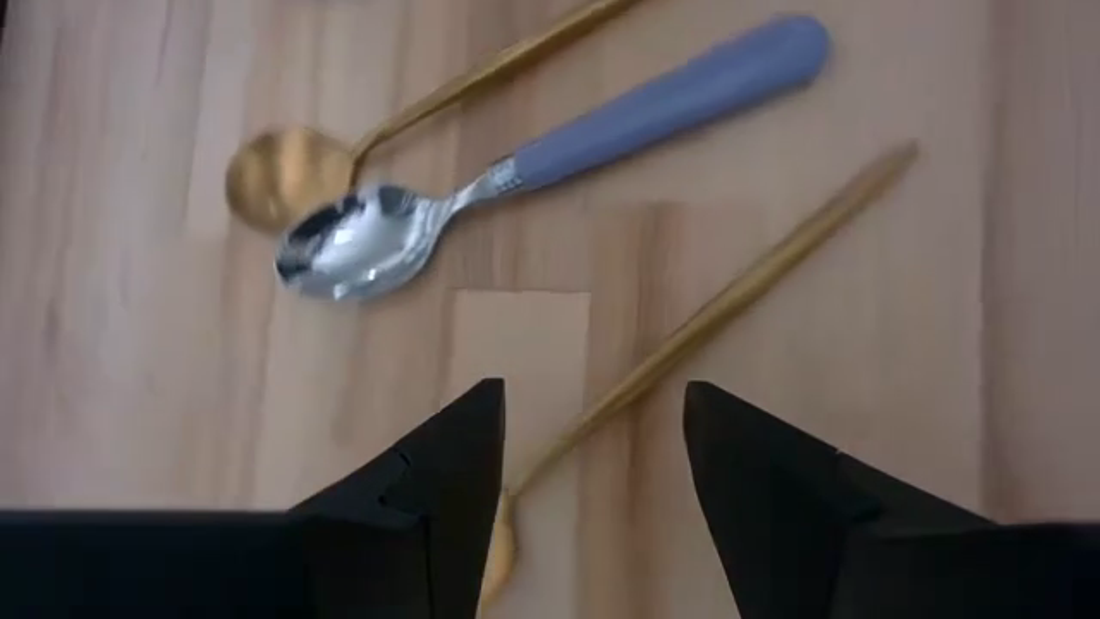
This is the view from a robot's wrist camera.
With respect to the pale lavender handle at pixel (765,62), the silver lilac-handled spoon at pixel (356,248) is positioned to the left in the frame.
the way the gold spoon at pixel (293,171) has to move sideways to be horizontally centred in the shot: right.
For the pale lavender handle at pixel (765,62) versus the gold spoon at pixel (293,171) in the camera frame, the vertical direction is up.
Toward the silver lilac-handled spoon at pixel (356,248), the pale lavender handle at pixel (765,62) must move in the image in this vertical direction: down.
